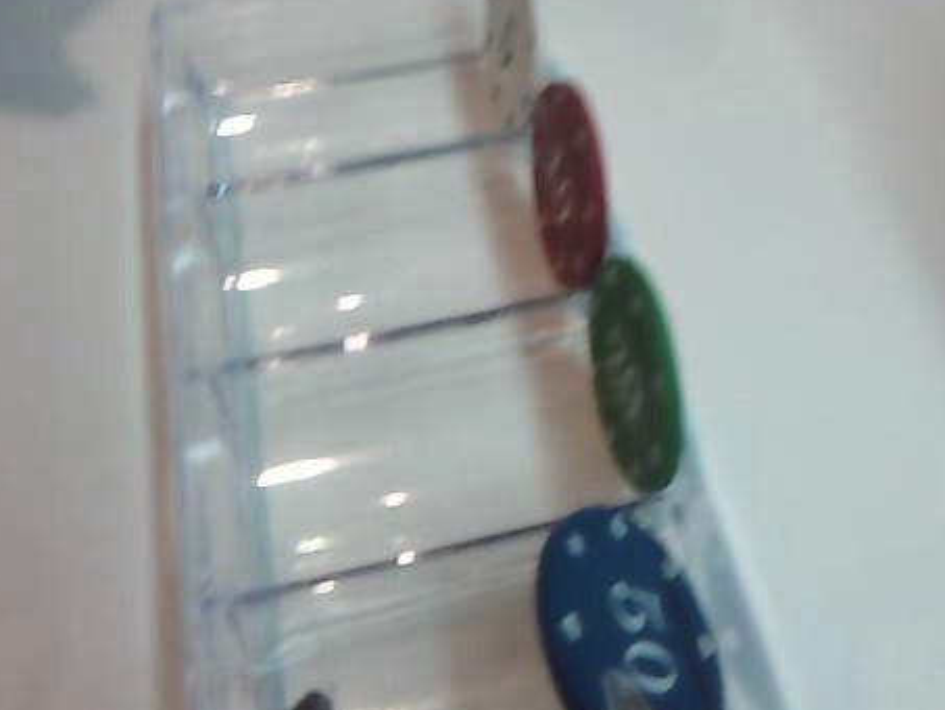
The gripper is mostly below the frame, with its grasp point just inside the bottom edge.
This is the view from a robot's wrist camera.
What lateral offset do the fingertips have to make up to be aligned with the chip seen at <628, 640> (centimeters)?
right: 1.7 cm
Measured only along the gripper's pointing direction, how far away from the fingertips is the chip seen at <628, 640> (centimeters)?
1.9 cm
